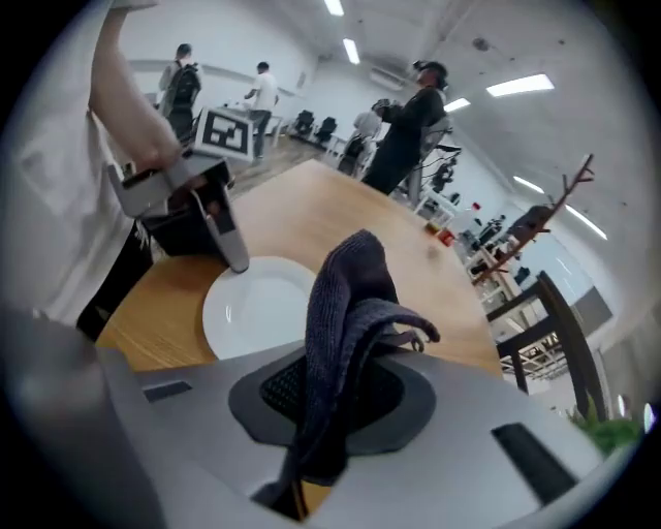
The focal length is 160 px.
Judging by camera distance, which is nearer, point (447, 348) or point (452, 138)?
point (447, 348)

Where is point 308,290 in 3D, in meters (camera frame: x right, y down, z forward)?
(-0.035, 0.037, 0.209)

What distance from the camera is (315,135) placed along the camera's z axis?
3801 millimetres

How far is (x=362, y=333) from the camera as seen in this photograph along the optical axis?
0.08 m

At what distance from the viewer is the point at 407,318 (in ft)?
0.26

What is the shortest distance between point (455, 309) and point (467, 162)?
20.544 feet

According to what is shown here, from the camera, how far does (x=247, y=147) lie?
5.28 inches

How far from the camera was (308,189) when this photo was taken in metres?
0.42

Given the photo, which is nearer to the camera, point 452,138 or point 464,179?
point 452,138

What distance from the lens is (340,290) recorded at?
0.08 m

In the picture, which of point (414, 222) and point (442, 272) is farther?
point (414, 222)

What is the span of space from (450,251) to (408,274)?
1.387 feet

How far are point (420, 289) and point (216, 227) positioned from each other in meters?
0.38

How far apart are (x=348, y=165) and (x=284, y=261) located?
2981mm

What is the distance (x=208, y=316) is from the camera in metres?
0.13

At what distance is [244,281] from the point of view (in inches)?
6.94

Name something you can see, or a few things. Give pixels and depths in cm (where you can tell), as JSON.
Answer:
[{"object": "cloth", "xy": [346, 320]}, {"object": "plate", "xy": [258, 307], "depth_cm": 17.0}]

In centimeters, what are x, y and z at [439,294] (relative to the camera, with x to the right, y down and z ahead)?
(26.3, 7.8, 34.6)
